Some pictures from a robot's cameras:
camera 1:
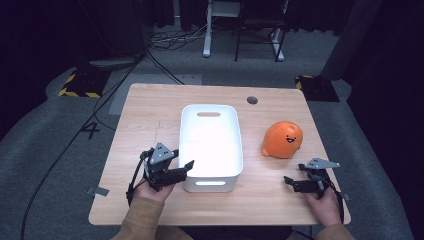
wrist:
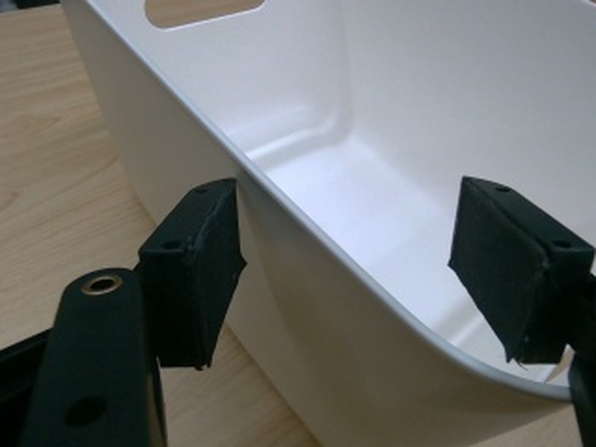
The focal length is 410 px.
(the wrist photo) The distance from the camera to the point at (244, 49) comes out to 277mm.
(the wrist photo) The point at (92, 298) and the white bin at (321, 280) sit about 48mm from each other.
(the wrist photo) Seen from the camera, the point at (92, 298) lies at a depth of 67mm.
